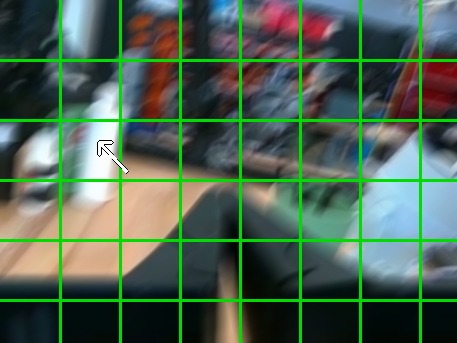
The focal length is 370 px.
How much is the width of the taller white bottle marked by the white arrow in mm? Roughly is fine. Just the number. 46
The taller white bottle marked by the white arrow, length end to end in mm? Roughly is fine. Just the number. 163
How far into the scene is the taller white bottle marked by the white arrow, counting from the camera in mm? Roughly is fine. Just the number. 491
